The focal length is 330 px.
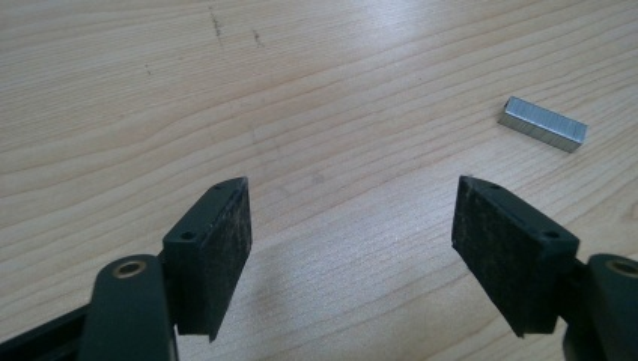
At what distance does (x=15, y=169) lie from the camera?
150 mm

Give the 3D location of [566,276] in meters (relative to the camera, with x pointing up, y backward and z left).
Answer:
(-0.020, -0.067, -0.051)

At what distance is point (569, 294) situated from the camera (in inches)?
2.58

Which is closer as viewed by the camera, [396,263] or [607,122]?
[396,263]

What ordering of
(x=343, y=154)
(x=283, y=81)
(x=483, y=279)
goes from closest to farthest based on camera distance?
(x=483, y=279), (x=343, y=154), (x=283, y=81)

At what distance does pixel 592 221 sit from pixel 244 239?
143 mm

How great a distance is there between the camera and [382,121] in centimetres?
16.2

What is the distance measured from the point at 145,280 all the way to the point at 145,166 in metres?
0.104

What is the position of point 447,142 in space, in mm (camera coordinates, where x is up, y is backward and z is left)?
(19, -156, -61)

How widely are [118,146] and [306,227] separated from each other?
100mm

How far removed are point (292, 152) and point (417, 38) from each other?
0.349 ft

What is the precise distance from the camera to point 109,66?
7.10 inches

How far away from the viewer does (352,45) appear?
18.8 cm

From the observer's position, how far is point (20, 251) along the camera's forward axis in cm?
13.2

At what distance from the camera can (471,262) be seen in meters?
0.092

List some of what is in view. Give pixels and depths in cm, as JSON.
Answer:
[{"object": "staples", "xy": [543, 124], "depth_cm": 15.1}]

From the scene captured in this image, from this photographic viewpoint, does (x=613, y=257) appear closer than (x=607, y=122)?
Yes

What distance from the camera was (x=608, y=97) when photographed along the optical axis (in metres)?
0.169
